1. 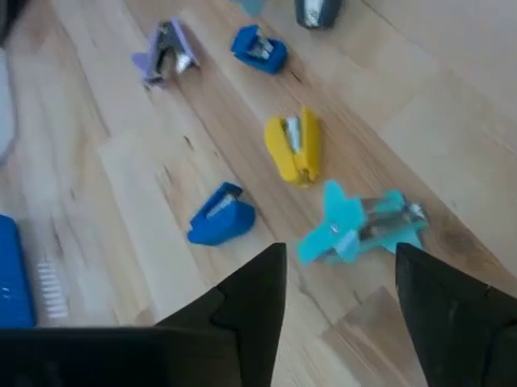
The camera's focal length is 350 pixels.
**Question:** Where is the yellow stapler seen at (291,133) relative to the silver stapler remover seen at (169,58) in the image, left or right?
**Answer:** right

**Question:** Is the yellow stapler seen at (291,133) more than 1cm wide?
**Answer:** yes

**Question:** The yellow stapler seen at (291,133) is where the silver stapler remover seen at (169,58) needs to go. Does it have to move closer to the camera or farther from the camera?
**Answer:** closer

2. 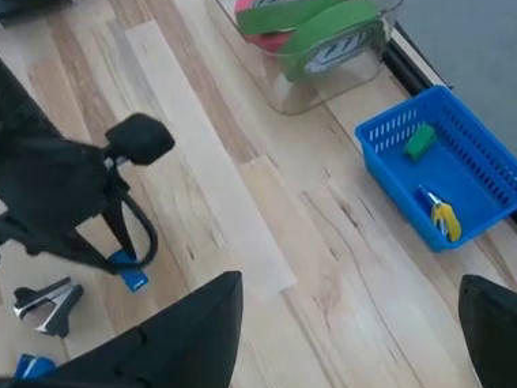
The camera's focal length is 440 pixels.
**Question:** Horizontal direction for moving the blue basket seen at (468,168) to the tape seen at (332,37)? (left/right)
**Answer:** left

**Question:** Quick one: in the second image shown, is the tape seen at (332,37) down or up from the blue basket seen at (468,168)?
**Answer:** up

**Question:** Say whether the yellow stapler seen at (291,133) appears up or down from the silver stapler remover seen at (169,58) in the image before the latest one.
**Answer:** down

